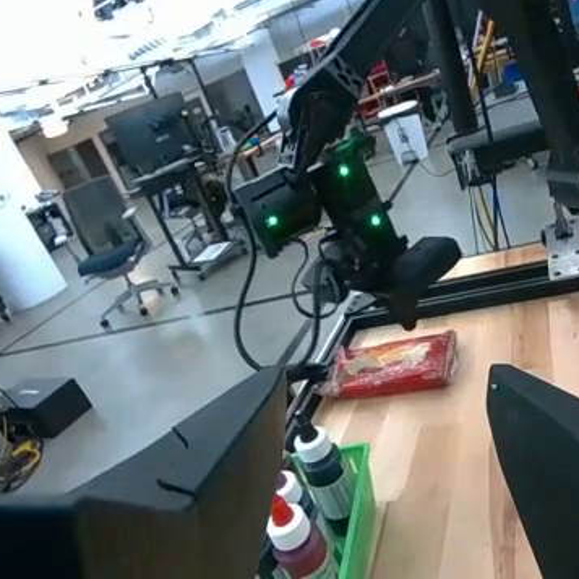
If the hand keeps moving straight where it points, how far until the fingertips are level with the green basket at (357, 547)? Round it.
Around 21cm
